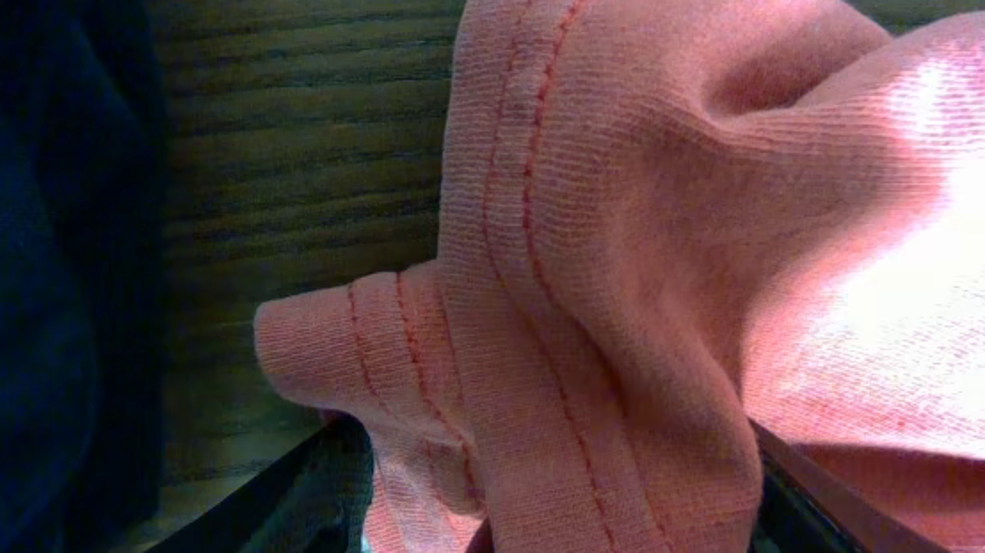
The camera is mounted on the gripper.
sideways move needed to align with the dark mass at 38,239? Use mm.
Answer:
left 50 mm
